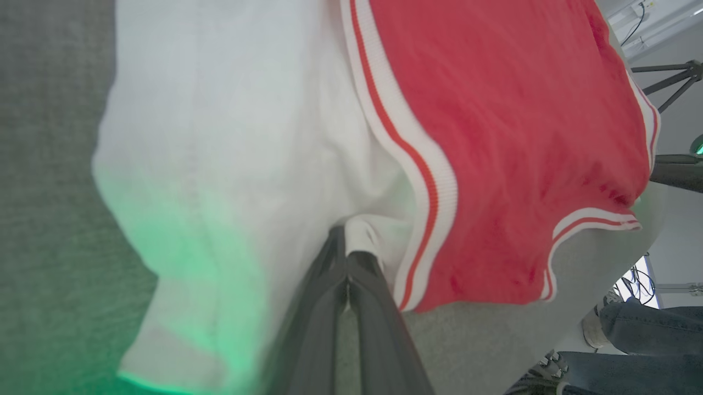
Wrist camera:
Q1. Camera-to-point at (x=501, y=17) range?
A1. 6.7 in

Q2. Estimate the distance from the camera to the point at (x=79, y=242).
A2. 2.4 in

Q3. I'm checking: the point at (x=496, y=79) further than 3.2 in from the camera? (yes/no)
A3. yes

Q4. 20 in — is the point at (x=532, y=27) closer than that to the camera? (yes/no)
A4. yes

